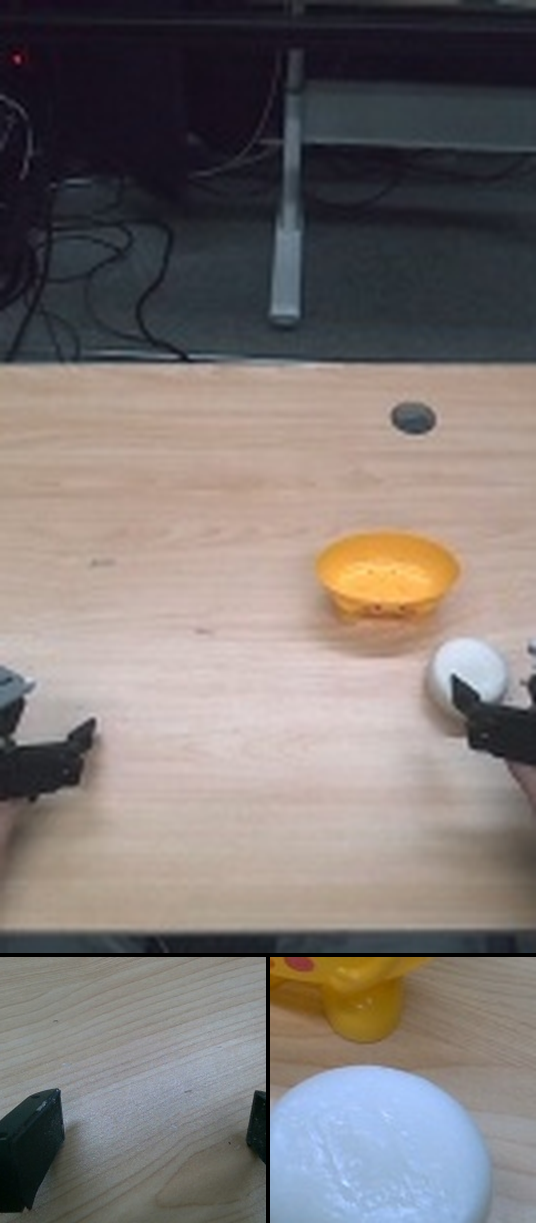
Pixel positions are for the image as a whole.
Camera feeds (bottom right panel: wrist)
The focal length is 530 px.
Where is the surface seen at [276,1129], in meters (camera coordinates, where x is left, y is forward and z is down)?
(0.033, 0.133, 0.010)

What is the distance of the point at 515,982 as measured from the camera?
229mm

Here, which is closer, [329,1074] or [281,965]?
[329,1074]

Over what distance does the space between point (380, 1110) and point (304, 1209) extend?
0.033 m

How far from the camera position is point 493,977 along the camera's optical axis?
0.229 meters

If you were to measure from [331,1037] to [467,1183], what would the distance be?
3.78 inches

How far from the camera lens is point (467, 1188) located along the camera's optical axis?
129mm

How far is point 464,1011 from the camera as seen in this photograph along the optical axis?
216 mm

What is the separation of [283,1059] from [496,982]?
0.096 metres

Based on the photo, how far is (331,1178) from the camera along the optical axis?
12.5 centimetres

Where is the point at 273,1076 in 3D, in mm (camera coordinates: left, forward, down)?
(48, 191, -5)

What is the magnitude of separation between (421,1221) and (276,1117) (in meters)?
0.046

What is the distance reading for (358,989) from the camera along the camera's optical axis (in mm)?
175

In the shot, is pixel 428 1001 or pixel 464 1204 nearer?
pixel 464 1204

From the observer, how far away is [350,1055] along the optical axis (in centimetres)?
19.9

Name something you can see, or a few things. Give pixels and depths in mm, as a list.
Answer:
- white soap (368, 1185): 125 mm

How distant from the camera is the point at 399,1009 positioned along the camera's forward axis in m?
0.207
